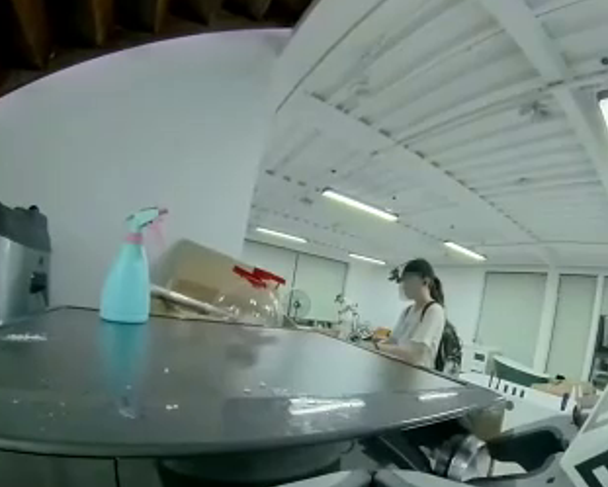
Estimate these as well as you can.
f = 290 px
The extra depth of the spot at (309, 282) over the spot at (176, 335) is 17.1 feet.
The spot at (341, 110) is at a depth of 8.8 feet.
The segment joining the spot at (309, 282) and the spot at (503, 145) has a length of 13.2 feet.
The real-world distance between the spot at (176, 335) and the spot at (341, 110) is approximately 8.7 feet.
